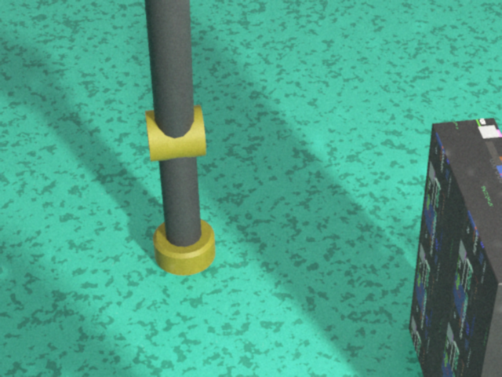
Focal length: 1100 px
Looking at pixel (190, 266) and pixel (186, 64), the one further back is pixel (190, 266).
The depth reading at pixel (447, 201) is 1.0 m.
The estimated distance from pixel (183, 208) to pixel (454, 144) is 0.3 m.
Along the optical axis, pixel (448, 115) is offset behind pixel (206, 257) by 0.2 m.
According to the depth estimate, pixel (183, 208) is 1.2 m from the camera.
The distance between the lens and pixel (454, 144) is 1.0 m.
